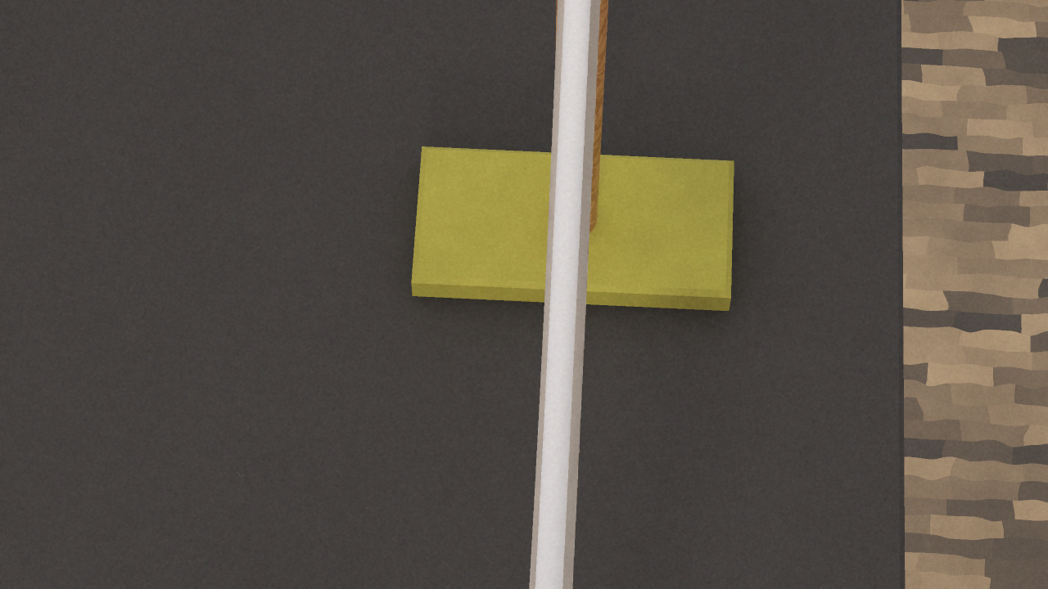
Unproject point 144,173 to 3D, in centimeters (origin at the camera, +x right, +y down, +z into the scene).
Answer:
(-14.0, -4.5, 102.1)

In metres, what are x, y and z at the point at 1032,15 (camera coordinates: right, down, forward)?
(0.357, -0.196, 1.937)

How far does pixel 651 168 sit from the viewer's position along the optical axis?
3.297ft

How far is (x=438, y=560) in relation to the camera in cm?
95.6

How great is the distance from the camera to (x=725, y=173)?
100.4 centimetres

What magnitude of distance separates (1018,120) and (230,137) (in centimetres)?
98.5

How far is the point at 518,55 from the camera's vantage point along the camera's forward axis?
104.3cm

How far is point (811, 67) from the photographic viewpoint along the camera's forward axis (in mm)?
1040

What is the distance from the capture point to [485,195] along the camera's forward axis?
3.282 ft

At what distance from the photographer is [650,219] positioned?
3.268 feet

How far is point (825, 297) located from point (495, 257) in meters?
0.121

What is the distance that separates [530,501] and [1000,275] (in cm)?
94.4

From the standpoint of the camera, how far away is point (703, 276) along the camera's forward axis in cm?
98.6

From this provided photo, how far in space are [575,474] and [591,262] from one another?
0.271 metres

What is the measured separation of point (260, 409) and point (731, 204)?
18.5cm

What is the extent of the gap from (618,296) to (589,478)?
0.223 ft

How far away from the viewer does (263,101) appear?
1034 millimetres

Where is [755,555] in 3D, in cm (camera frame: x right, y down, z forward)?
(8.0, 9.1, 95.7)
